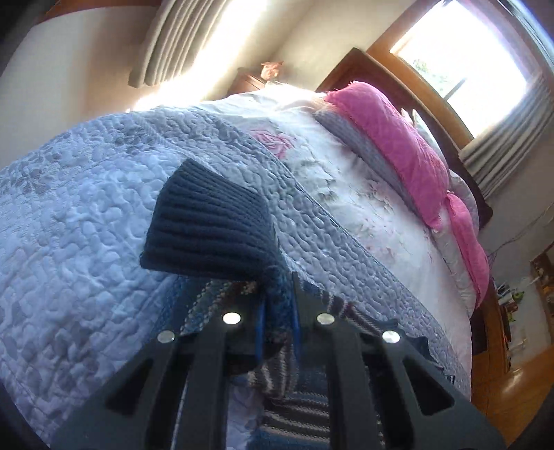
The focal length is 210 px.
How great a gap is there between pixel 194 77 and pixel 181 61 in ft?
1.177

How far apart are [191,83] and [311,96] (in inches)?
28.60

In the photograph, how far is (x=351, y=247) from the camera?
41.5 cm

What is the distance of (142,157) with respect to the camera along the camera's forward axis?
9.17 inches

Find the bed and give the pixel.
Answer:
[69,207]

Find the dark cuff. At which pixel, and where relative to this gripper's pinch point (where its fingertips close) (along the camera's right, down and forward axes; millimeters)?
(211, 225), offset (-31, -36, -33)

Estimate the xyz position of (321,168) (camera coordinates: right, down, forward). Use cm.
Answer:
(10.0, -14.0, 47.9)

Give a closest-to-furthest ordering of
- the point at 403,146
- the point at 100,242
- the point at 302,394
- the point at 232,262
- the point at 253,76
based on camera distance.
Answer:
the point at 232,262, the point at 100,242, the point at 302,394, the point at 403,146, the point at 253,76

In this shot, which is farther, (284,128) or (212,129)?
(284,128)

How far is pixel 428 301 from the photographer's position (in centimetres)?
47.7

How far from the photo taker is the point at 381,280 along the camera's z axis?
411 millimetres

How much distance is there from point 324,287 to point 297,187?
193 millimetres

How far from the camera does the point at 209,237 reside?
3.69 inches

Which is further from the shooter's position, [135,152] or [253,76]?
[253,76]

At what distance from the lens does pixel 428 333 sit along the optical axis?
40.3 cm

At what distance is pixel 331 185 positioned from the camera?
1.560 ft

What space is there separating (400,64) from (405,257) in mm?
1503

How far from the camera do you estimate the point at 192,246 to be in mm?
89

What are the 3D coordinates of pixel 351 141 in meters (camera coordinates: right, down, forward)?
(0.266, -0.315, 0.699)
